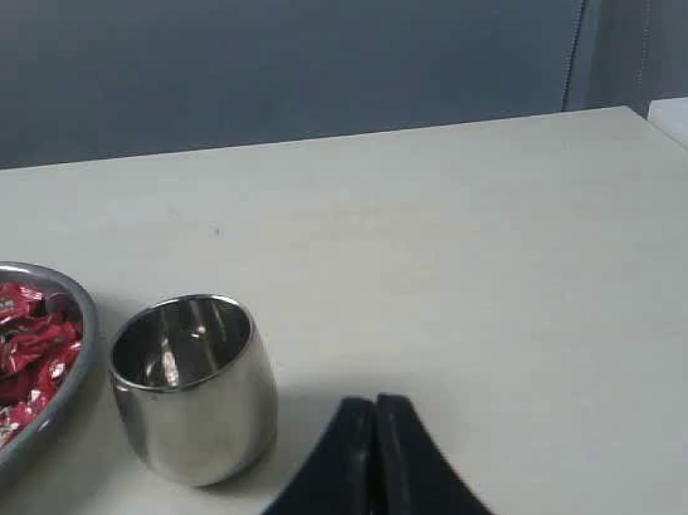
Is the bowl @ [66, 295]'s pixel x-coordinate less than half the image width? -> yes
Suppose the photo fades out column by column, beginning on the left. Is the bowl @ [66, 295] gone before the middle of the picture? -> yes
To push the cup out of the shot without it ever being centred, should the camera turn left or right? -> right
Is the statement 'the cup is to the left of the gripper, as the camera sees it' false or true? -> true
